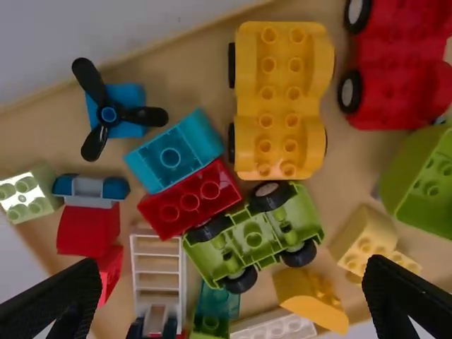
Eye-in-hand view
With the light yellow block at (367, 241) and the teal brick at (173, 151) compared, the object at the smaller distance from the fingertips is the teal brick.
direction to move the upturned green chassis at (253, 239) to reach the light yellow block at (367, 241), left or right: right
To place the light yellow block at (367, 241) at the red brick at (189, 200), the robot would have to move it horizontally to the left in the image.
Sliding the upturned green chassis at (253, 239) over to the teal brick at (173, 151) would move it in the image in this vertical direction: up.
